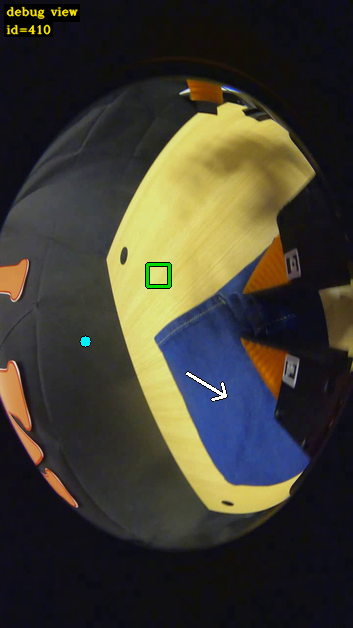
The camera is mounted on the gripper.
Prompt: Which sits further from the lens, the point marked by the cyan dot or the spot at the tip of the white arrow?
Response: the point marked by the cyan dot

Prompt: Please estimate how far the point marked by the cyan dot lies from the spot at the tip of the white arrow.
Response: 15.0 inches

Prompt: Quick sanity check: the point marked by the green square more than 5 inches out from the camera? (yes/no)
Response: yes

